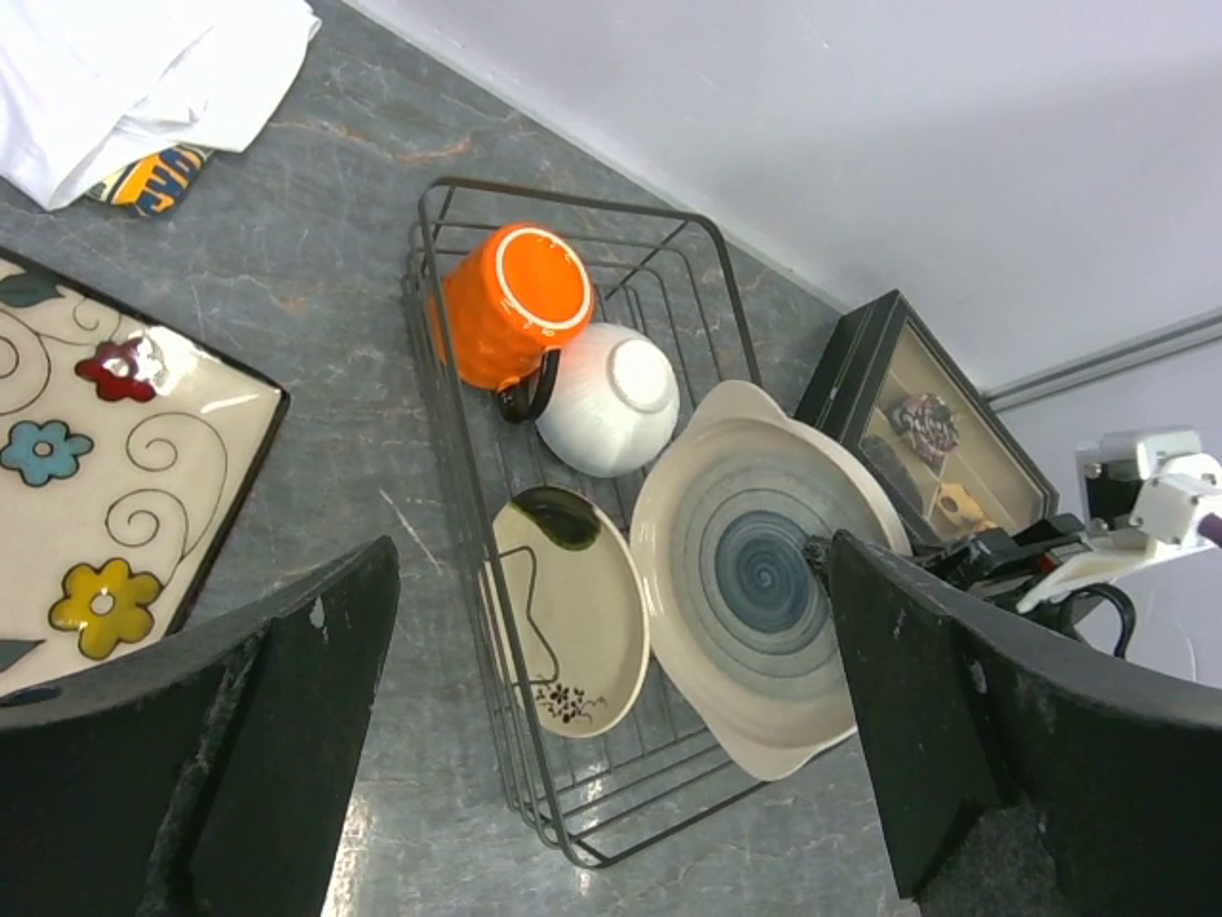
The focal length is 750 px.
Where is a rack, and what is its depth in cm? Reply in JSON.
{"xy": [604, 797], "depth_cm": 52.2}
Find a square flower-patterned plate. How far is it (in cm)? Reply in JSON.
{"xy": [138, 434], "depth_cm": 40.8}
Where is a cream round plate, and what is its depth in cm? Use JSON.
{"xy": [583, 629], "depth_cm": 44.4}
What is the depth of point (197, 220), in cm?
46.6
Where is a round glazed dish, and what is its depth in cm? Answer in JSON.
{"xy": [753, 482], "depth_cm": 41.6}
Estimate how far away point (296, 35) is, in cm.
52.0
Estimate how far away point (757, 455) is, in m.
0.411
